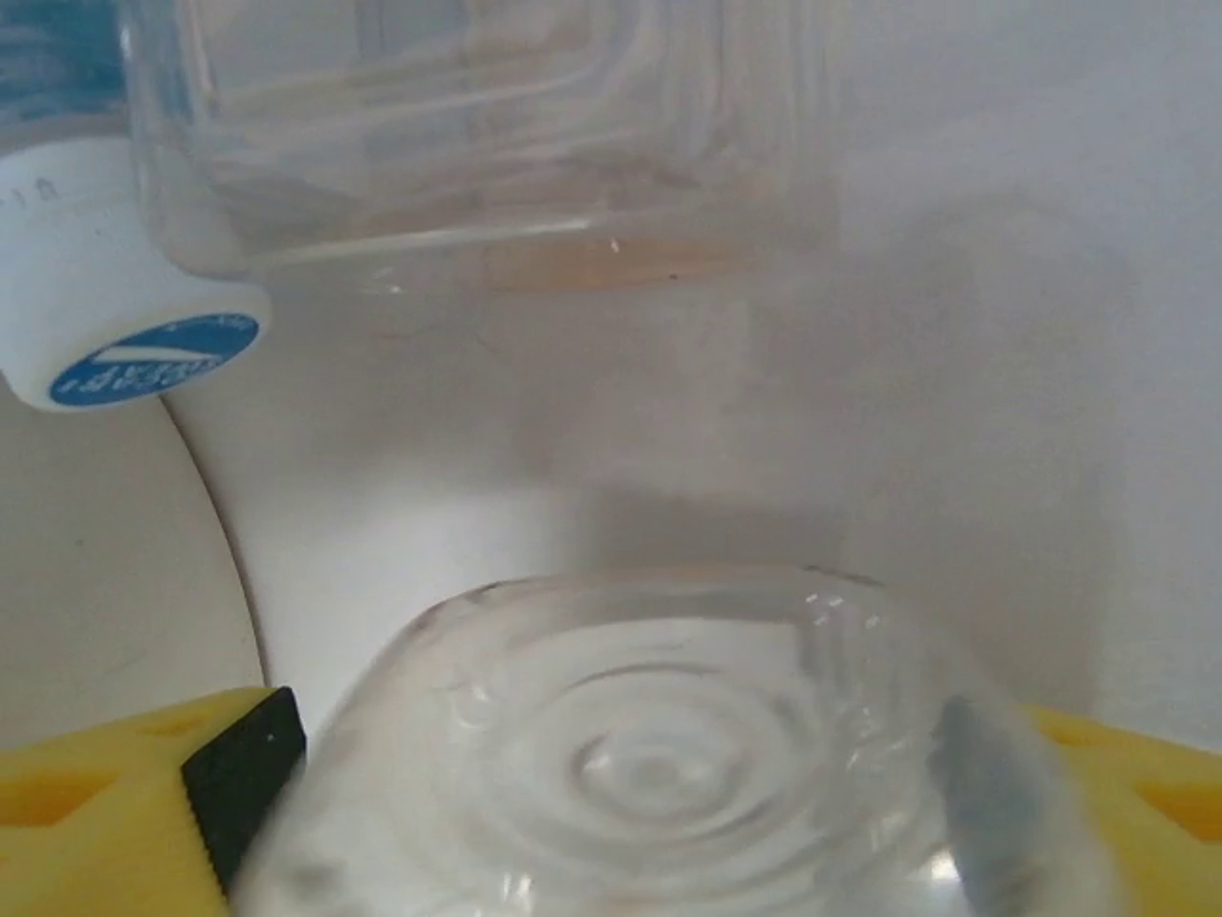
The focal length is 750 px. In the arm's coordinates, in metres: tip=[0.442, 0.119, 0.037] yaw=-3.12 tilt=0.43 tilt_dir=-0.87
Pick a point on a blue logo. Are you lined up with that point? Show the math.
Blue logo: at (159, 358)
Spot straight below the gripper: (649, 671)
Offset right in the image ≈ -0.053 m
Offset up in the image ≈ 0.046 m
Image right, in the arm's axes = (cos(yaw), sin(yaw)) = (cos(-3.12), sin(-3.12)) = (-1.000, -0.022)
Image up, in the arm's axes = (-sin(yaw), cos(yaw)) = (0.022, -1.000)
Move = offset right × image right + offset up × image up = -0.053 × (-1.000, -0.022) + 0.046 × (0.022, -1.000) = (0.054, -0.045) m
New position = tip + move = (0.442, 0.119) + (0.054, -0.045) = (0.496, 0.074) m
Distance to move = √(0.054² + (-0.045)²) = 0.070 m
Lined up (within 0.02 m)? 0.070 ≥ 0.02, so no
